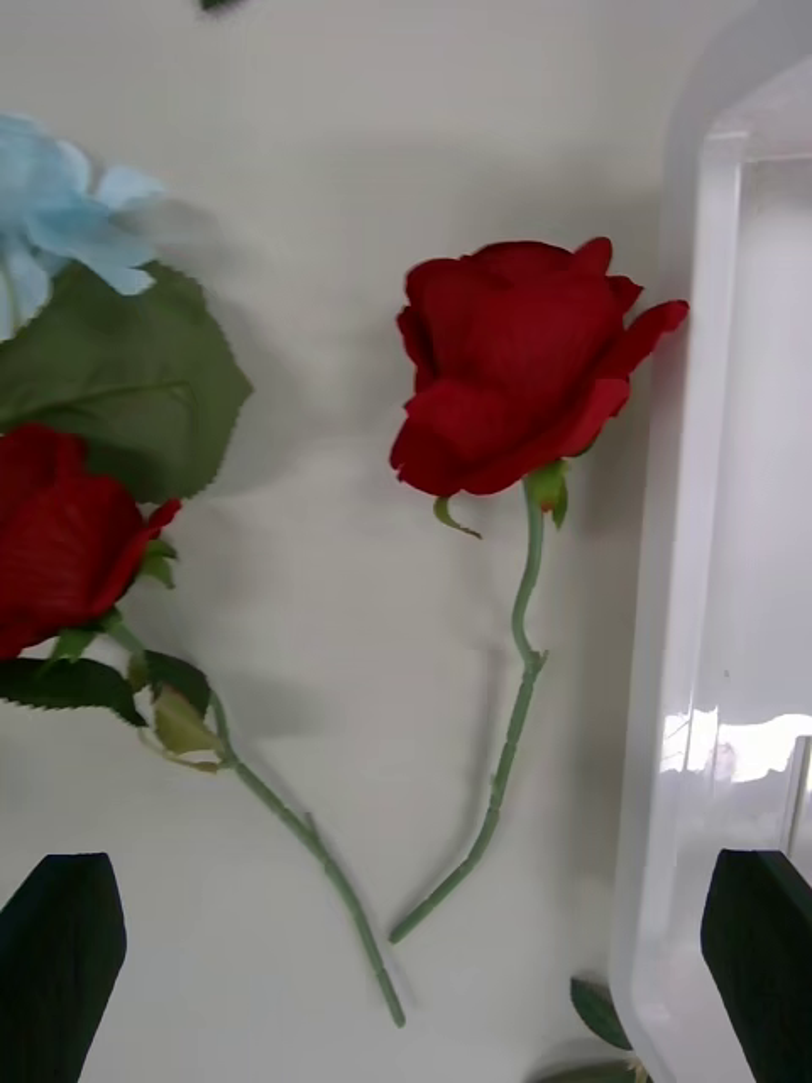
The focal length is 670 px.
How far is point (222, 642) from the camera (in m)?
0.271
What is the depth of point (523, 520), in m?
0.250
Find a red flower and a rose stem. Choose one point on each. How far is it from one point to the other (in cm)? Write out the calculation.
Red flower: pixel (508, 362), depth ≈ 16.9 cm
Rose stem: pixel (533, 664), depth ≈ 26.4 cm
Gap across the image ≈ 9.7 cm
Depth gap = 26.4 - 16.9 = 9.5 cm
Straight-line distance = √(gap across the image² + depth gap²) = √(9.7² + 9.5²) = 13.6 cm
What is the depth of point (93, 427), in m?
0.241
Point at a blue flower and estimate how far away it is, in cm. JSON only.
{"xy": [49, 208], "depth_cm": 21.2}
